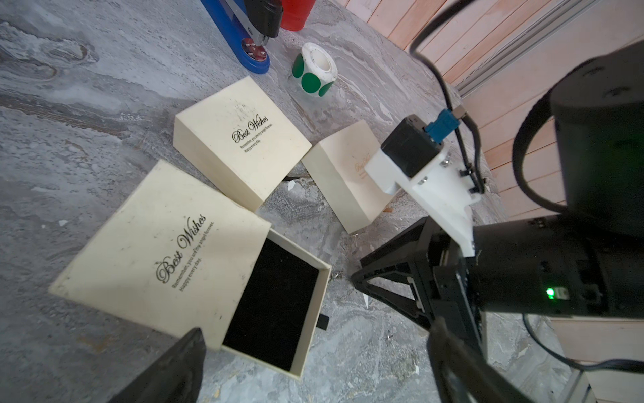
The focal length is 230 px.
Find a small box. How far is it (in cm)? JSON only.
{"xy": [184, 263], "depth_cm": 12.5}
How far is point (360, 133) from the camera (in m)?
0.258
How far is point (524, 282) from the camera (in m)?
0.129
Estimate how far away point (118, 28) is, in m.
0.184
